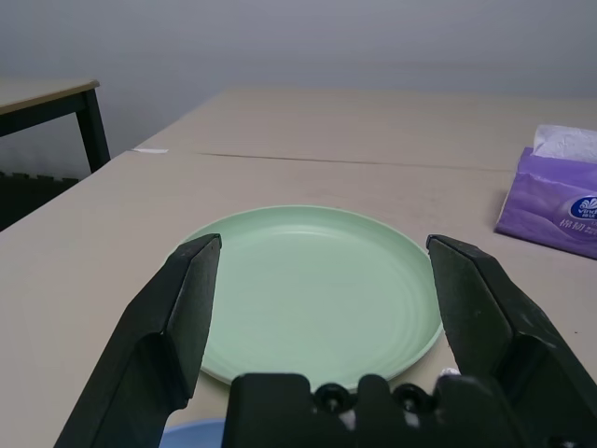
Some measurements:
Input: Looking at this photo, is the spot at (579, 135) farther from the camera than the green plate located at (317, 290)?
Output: yes
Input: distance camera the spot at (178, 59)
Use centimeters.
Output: Depth: 148.7 centimeters.
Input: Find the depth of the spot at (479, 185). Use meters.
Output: Maybe 0.446 meters.
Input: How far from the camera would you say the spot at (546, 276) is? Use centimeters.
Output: Roughly 28.9 centimeters.
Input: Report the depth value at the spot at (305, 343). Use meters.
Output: I'd say 0.219 meters.
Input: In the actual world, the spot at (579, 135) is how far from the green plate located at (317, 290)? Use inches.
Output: The distance is about 10.9 inches.
